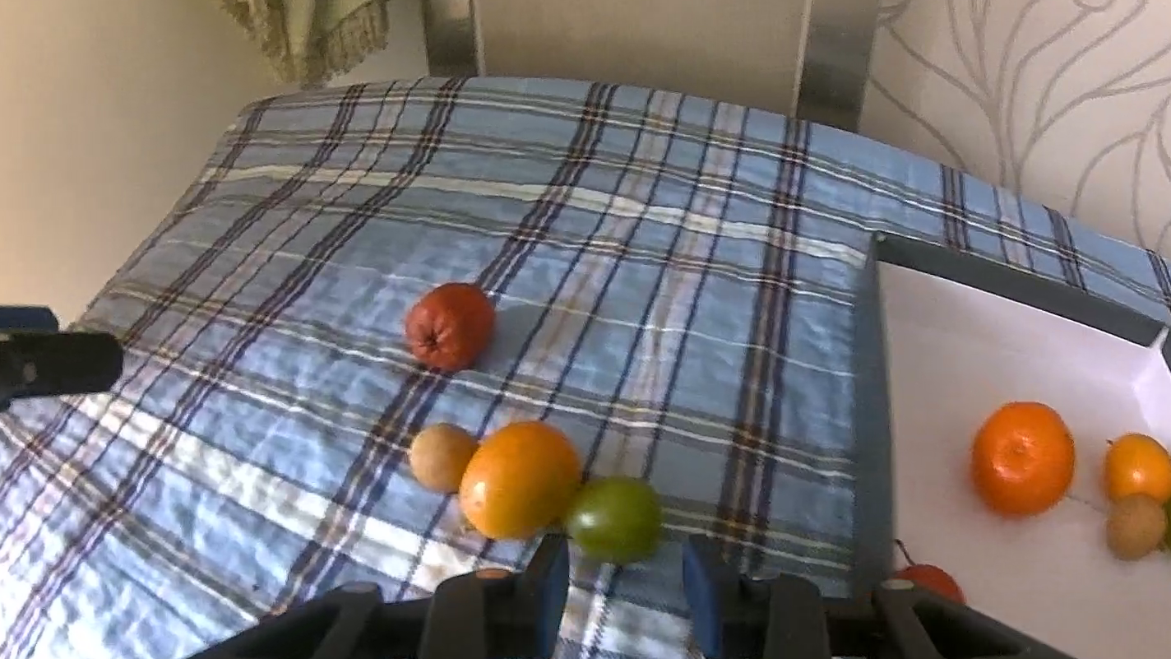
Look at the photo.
Prompt: If the image were displayed upside down on a monitor, which of the green fruit at (612,519) or the red fruit at (451,322) would a viewer see further down the screen?
Response: the red fruit

Prompt: If the gripper is at the image centre, which way, left or right, must it move in the image to get away from the fruit-holding box at (959,337)?
Response: left

